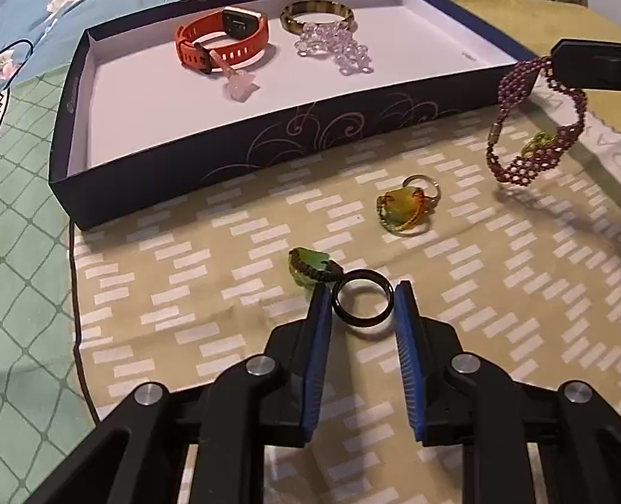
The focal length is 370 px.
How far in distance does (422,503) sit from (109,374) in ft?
0.377

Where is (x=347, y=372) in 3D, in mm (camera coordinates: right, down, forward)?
(12, 42, 125)

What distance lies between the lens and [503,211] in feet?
0.533

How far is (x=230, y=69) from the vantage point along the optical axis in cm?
21.6

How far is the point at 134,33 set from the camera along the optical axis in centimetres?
23.9

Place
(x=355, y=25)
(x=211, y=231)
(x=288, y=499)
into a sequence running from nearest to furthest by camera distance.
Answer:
(x=288, y=499) → (x=211, y=231) → (x=355, y=25)

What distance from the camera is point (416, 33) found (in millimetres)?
264

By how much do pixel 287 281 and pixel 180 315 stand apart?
44mm

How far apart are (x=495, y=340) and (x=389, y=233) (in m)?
0.063

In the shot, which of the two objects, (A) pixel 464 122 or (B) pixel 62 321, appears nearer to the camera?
(B) pixel 62 321

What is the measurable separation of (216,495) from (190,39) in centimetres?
28.3

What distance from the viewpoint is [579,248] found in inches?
5.86

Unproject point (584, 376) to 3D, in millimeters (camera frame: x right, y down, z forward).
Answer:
(107, 56, 115)

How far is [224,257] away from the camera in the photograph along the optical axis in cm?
15.0

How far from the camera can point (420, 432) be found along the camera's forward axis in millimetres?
69

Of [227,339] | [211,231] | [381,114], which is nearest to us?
[227,339]

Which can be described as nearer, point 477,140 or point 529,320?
point 529,320

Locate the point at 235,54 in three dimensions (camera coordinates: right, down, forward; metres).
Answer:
(-0.052, -0.126, 0.216)

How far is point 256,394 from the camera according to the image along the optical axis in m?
0.076

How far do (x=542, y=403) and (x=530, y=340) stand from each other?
0.069m

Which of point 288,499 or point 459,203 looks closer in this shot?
point 288,499

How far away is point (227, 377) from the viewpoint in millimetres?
80

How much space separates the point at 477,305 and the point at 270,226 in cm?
9.1
